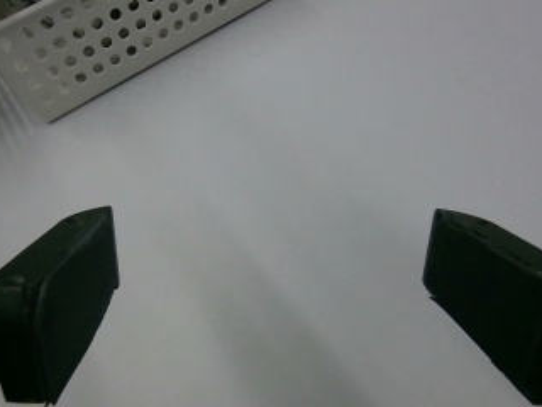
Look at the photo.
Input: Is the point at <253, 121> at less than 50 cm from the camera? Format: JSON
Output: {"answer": true}
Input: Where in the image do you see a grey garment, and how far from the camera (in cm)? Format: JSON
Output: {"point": null, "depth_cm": null}
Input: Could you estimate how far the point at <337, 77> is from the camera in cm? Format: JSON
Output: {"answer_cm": 27.9}
